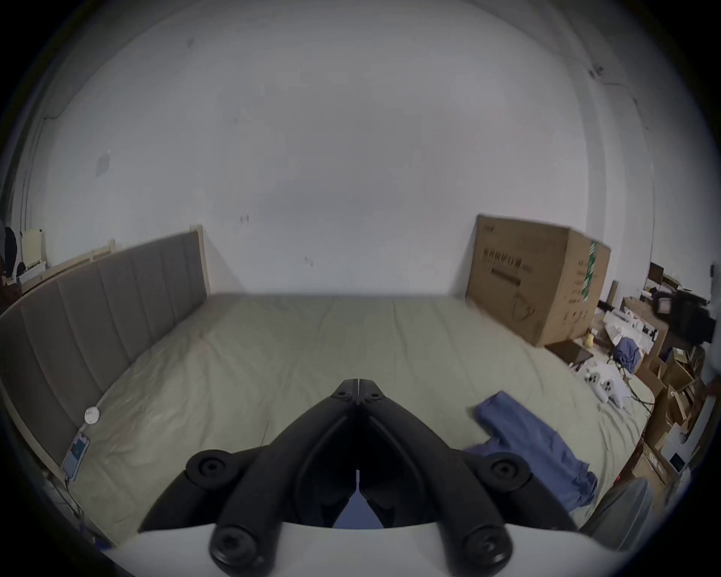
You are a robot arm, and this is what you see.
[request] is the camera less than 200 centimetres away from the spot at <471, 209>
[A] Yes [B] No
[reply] A
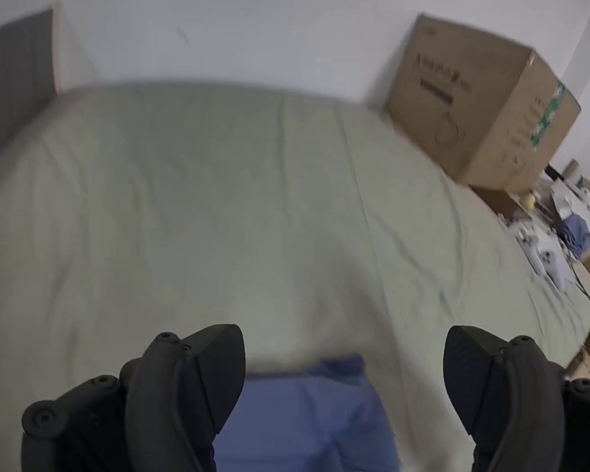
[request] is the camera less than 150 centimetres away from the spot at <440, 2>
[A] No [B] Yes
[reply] B
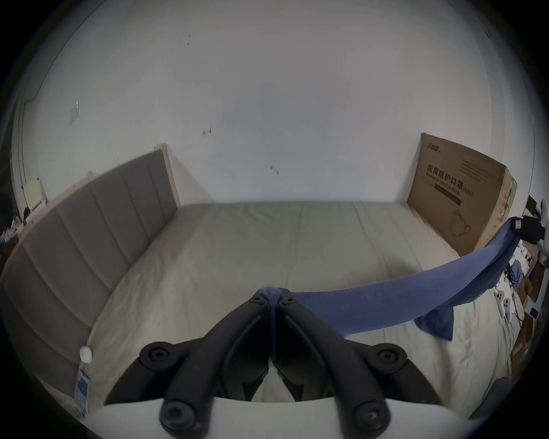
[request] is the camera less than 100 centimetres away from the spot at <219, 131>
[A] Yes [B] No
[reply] A
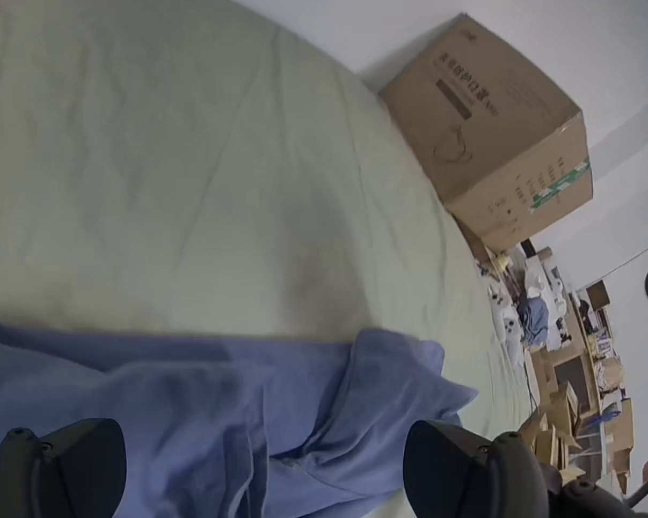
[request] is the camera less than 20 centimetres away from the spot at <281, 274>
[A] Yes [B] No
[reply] B
